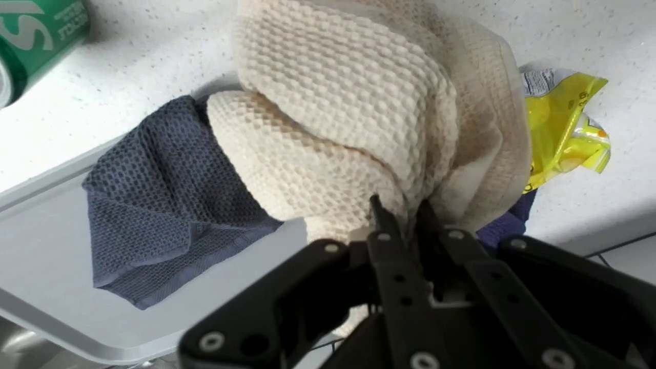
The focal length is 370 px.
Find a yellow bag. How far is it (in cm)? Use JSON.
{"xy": [570, 140], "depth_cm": 28.2}
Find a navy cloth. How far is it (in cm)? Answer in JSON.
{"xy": [176, 214], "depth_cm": 30.0}
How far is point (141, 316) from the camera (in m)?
0.492
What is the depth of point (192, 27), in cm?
28.3
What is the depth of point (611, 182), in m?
0.434
